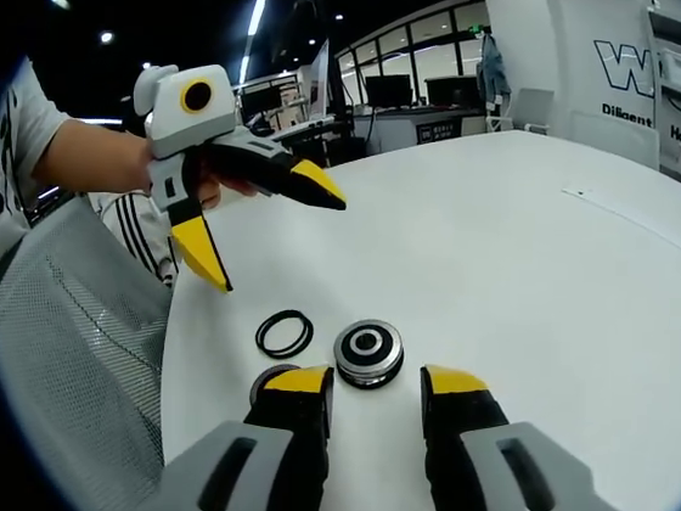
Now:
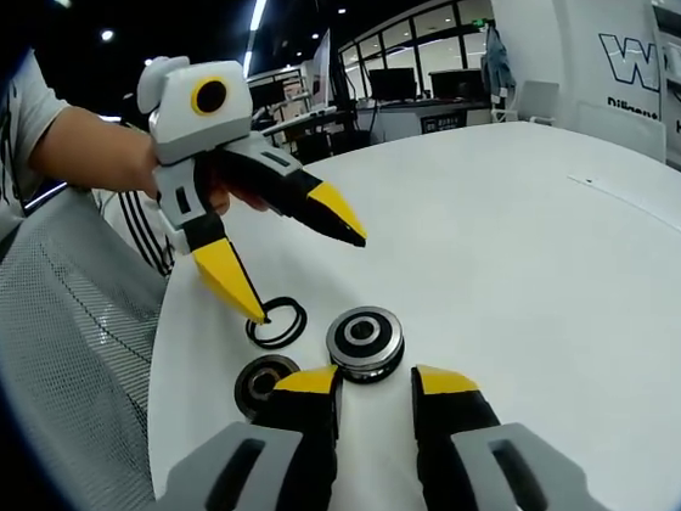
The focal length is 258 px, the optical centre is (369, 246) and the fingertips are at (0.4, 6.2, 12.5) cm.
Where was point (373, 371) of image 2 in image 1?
[375, 378]
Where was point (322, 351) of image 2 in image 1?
[329, 359]
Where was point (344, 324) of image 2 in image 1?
[350, 336]
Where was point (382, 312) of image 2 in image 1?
[384, 324]
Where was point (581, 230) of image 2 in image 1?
[572, 243]
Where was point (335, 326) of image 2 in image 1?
[341, 338]
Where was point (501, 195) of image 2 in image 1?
[495, 208]
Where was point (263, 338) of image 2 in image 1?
[272, 349]
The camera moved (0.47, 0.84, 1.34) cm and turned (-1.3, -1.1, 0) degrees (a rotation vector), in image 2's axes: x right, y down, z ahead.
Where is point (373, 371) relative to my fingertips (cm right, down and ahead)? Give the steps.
Same point in image 1: (375, 378)
Lens distortion: small
Without the rotation = (375, 378) rotated by (1.3, 1.1, 0) degrees = (380, 371)
Shift in x = 380 − 373 = 7 px, too small to triangulate
Depth ≈ 12.0 cm
Right of the camera ≈ 0.2 cm
Down from the camera ≈ 6.3 cm
From the fingertips = (right, down, depth) − fingertips = (0.2, 6.3, 12.0) − (0.4, 6.2, 12.5) = (-0.2, 0.1, -0.5) cm
Between the fingers? yes
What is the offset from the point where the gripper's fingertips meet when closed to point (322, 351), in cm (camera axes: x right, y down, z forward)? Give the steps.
Same point in image 1: (329, 359)
Lens distortion: small
Without the rotation = (329, 359) rotated by (1.3, 1.1, 0) degrees = (334, 352)
Shift in x = 334 − 322 = 12 px
Pixels from centre = 334 − 369 = -35 px
Depth = (focal length × move right − pixels from centre × move ahead) / shift = (258 × 0.47 − (-35) × 1.34) / 12 = (121.26 − (-46.9)) / 12 = 168.16 / 12 = 14.0 cm
Right of the camera ≈ -2.7 cm
Down from the camera ≈ 6.1 cm
From the fingertips = (right, down, depth) − fingertips = (-2.7, 6.1, 14.0) − (0.4, 6.2, 12.5) = (-3.1, -0.1, 1.5) cm
Between the fingers? maybe
